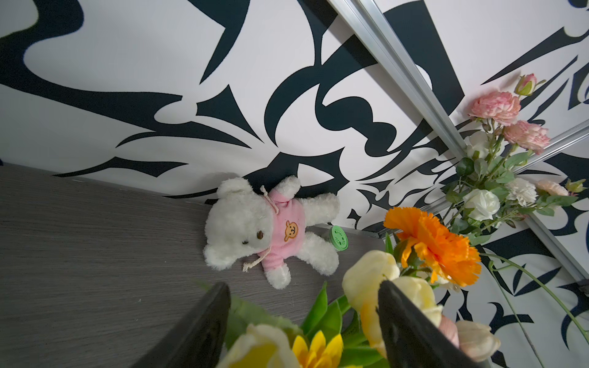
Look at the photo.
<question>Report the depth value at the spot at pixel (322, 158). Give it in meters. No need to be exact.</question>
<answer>0.44 meters.</answer>
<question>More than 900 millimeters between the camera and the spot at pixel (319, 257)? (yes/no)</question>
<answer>No.</answer>
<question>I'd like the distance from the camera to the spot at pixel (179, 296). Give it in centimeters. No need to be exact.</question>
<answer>31 centimeters.</answer>
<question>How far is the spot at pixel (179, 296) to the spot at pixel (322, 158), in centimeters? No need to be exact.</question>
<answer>Roughly 34 centimeters.</answer>
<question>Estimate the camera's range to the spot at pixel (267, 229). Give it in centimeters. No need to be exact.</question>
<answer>Approximately 36 centimeters.</answer>
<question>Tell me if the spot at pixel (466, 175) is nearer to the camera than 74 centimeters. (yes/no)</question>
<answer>Yes.</answer>
